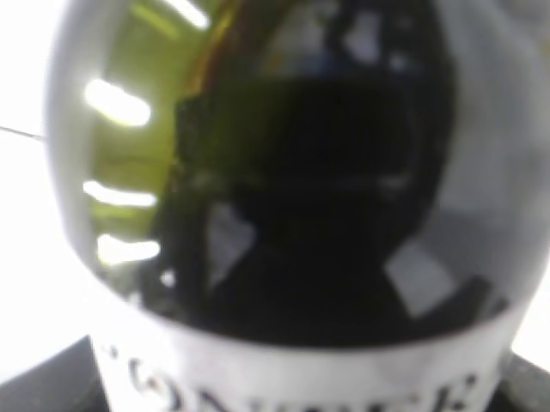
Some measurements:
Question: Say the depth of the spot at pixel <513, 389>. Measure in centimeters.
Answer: 6.8 cm

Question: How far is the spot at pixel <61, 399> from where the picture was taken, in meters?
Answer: 0.063 m

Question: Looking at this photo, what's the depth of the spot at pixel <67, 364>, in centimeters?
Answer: 7.4 cm

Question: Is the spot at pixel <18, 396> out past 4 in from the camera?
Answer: no

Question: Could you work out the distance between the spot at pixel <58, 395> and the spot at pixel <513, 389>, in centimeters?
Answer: 7.1 cm

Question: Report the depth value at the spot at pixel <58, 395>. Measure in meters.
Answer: 0.064 m

